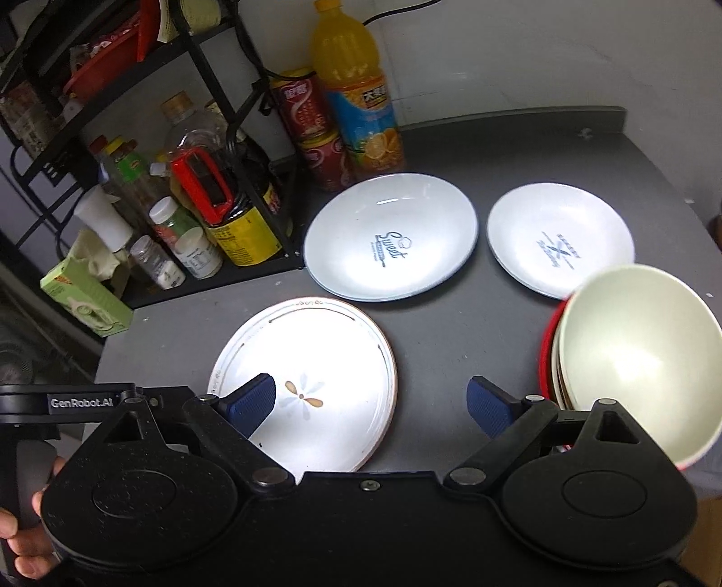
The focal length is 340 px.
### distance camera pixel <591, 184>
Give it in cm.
around 37.6 cm

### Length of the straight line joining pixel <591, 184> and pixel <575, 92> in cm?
around 18.0 cm

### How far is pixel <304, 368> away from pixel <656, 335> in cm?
around 33.0 cm

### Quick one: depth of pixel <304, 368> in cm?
around 33.0 cm

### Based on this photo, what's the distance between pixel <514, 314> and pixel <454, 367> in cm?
around 8.2 cm

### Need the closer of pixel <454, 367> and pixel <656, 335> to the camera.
pixel <656, 335>

